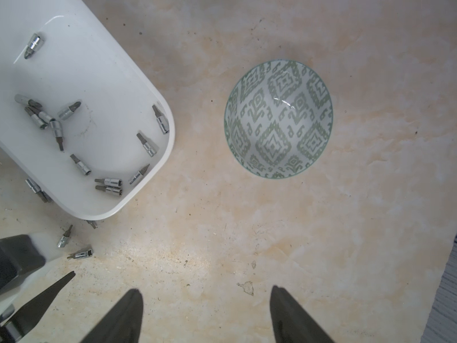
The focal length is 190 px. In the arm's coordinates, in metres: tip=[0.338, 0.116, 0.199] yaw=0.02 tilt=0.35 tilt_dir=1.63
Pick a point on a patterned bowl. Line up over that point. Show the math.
Patterned bowl: at (277, 119)
Where the gripper would land: (210, 202)
Offset right in the picture ≈ 0.089 m
Offset up in the picture ≈ 0.109 m
Picture right, in the arm's axes = (cos(yaw), sin(yaw)) = (cos(0.02), sin(0.02)) = (1.000, 0.020)
Picture up, in the arm's axes = (-sin(yaw), cos(yaw)) = (-0.020, 1.000)
Move = offset right × picture right + offset up × picture up = 0.089 × (1.000, 0.020) + 0.109 × (-0.020, 1.000) = (0.087, 0.111) m
Goal = tip + move = (0.338, 0.116) + (0.087, 0.111) = (0.425, 0.227) m
Length of the move = √(0.087² + 0.111²) = 0.141 m
Lined up before the move (within 0.02 m)? 0.141 ≥ 0.02, so no
